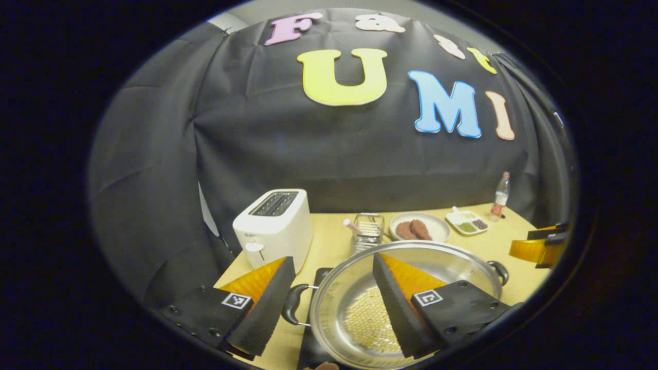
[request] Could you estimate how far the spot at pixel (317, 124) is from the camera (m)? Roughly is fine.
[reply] 0.51 meters
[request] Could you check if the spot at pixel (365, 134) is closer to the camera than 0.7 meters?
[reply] yes
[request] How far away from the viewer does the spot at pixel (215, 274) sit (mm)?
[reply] 513 millimeters
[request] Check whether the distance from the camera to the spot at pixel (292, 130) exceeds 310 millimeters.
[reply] yes
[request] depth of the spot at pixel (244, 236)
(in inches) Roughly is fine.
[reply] 11 inches
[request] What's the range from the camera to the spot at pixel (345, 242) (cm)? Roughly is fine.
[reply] 46 centimeters
